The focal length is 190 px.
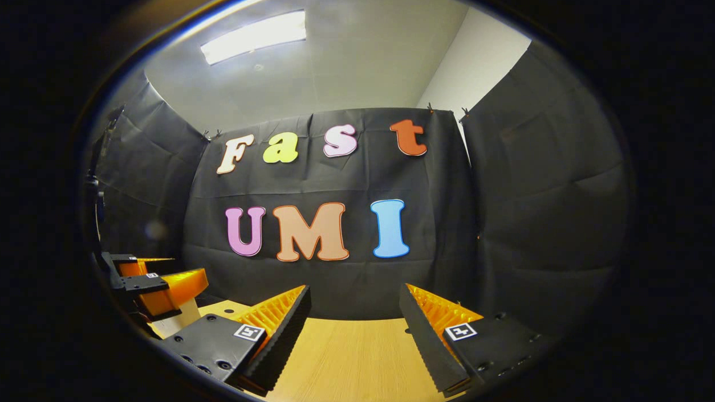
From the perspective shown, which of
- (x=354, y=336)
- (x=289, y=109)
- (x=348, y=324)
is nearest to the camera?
(x=354, y=336)

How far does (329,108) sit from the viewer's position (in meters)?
2.626

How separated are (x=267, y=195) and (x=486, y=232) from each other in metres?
1.135

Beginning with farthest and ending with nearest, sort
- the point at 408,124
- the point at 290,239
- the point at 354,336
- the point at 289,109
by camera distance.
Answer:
1. the point at 289,109
2. the point at 408,124
3. the point at 290,239
4. the point at 354,336

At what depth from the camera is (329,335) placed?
0.545m

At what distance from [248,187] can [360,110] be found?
2.868ft

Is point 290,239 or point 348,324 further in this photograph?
point 290,239

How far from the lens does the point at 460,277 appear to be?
0.719 meters

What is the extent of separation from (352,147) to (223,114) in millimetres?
2972

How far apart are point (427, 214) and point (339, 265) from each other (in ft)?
1.559

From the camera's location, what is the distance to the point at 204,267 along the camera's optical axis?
0.805 metres

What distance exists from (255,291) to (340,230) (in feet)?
1.952

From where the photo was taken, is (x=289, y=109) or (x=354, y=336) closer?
(x=354, y=336)

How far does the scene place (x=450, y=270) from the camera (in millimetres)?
731

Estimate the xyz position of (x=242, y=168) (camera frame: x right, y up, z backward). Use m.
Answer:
(-0.735, 0.257, -1.037)

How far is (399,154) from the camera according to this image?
0.933 metres

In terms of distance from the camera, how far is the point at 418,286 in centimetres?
72.3

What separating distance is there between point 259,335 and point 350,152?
994 mm

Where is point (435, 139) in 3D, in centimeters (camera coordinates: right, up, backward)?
(42.1, 38.5, -90.8)

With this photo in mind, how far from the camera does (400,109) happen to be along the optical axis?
104.4 centimetres

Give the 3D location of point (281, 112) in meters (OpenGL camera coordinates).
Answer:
(-1.224, 1.701, -2.610)

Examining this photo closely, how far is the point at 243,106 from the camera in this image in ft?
7.367

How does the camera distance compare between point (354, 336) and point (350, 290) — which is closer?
point (354, 336)
